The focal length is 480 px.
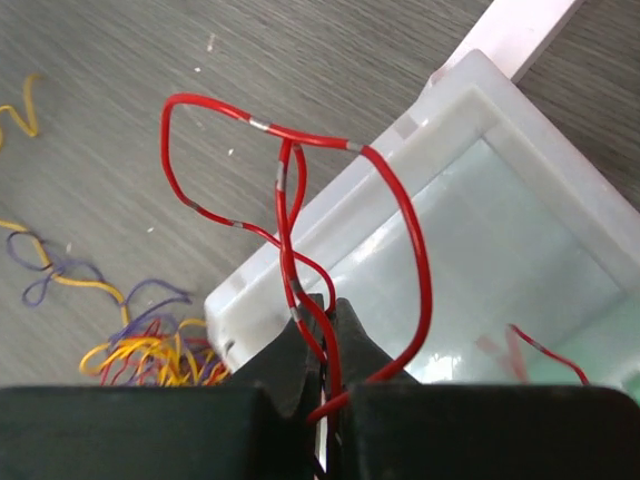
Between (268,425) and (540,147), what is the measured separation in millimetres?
143

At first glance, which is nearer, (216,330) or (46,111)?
(216,330)

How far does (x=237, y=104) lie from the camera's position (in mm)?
282

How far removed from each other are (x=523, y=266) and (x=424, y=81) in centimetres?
10.4

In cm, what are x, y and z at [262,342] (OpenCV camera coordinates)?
(-2.9, 5.2, 24.2)

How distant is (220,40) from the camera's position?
287 mm

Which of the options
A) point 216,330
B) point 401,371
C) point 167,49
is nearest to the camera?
point 401,371

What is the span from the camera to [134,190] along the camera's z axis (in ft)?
1.015

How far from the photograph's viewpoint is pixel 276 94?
27.4cm

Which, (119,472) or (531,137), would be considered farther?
(531,137)

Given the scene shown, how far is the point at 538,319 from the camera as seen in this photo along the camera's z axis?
223mm

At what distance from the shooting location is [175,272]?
29.8 cm

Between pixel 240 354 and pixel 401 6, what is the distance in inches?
7.63

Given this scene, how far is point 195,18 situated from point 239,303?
19.1cm

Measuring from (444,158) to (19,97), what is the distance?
0.997 feet

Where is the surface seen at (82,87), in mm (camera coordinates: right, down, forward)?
(-157, -101, 324)

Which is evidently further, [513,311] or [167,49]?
[167,49]

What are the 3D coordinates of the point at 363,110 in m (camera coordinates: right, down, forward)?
(0.023, -0.068, 0.256)

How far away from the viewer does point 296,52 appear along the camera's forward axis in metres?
0.269

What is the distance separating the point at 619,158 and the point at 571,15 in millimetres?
68

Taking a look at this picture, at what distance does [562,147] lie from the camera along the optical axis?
0.498 feet

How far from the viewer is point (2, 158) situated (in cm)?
35.1

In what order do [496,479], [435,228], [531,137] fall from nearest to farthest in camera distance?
[496,479] → [531,137] → [435,228]
